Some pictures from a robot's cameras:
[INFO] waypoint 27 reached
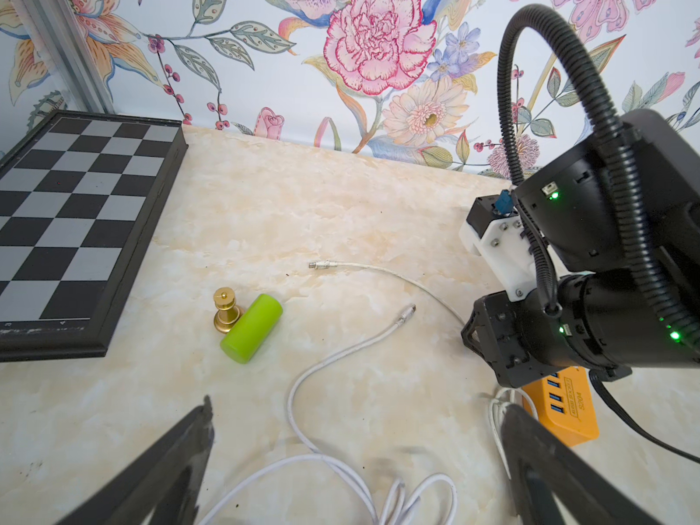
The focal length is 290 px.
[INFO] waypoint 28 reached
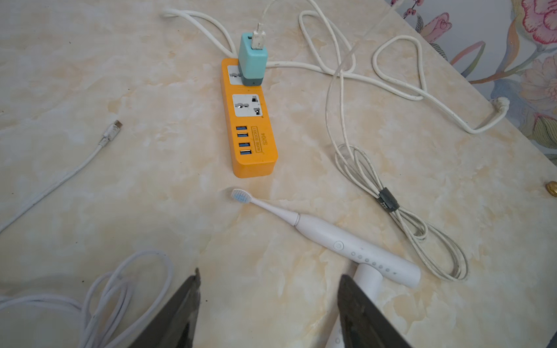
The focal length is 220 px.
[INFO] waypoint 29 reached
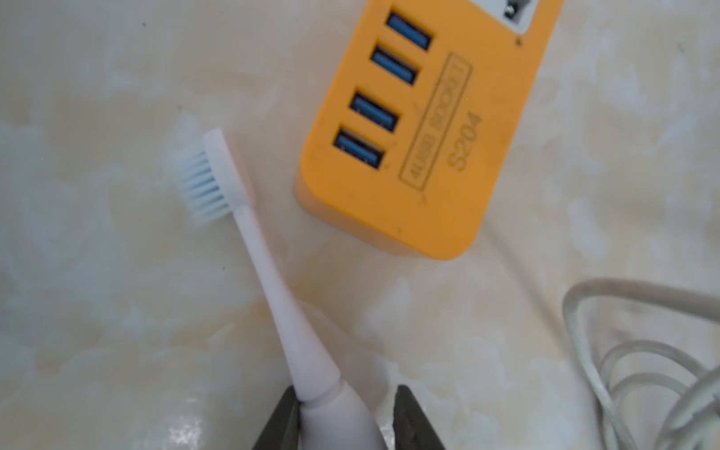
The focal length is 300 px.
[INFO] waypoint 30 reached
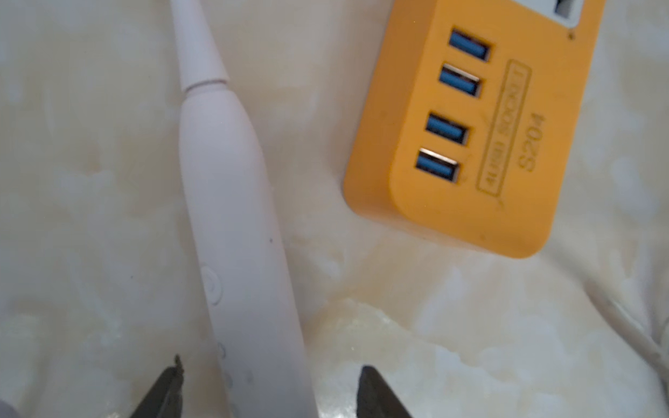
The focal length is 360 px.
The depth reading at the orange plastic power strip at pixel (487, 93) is 9.8 cm.
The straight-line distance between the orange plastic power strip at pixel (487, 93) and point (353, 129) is 4.0 cm.
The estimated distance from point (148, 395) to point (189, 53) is 7.6 cm.
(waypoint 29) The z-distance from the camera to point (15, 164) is 7.9 cm.
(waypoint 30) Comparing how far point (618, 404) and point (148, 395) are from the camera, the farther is point (618, 404).
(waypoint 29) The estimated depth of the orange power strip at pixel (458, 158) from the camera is 7.8 cm.
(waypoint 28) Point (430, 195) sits 31.9 cm from the camera.
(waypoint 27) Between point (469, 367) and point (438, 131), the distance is 38.3 cm.
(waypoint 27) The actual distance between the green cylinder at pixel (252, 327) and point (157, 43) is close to 43.9 cm.
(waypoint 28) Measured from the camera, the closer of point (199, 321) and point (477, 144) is point (199, 321).
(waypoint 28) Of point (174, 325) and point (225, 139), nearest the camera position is point (174, 325).
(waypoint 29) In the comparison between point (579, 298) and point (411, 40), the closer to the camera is point (411, 40).
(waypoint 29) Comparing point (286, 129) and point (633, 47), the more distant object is point (633, 47).
